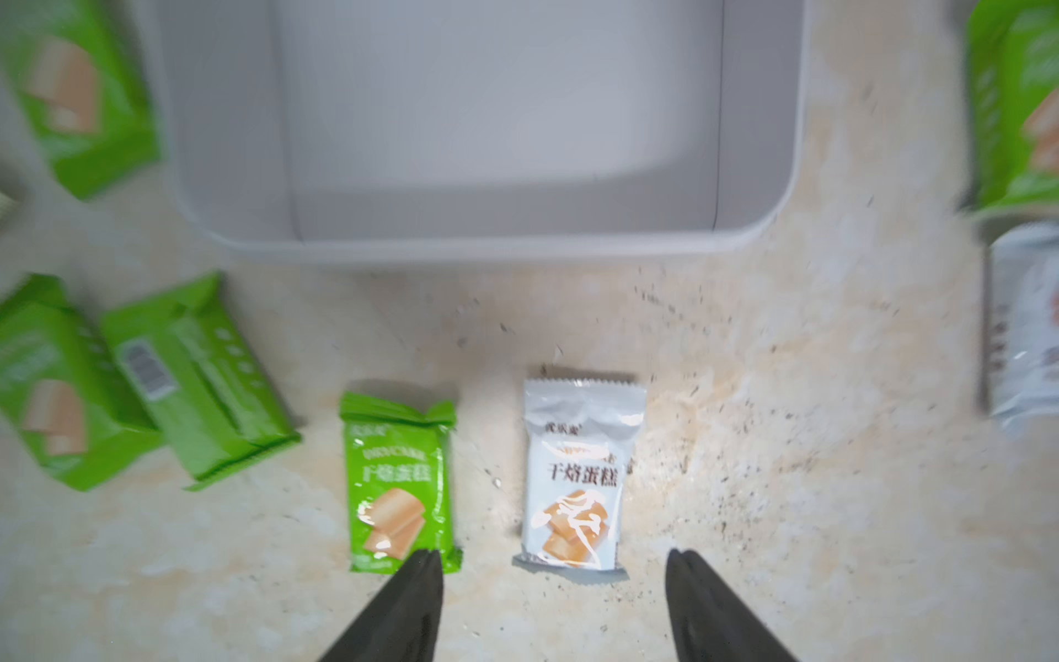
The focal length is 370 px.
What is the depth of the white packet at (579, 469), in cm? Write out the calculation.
Real size ~ 8.6 cm
Edge pixels: (572, 578), (586, 380)
Size in pixels = sqrt((586 - 572)**2 + (578 - 380)**2) = 198 px
Distance = focal length * real size / size in pixels = 370 * 8.6 / 198 = 16.1 cm
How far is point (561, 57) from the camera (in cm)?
14.8
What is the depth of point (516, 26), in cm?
14.6
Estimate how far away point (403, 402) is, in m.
0.167
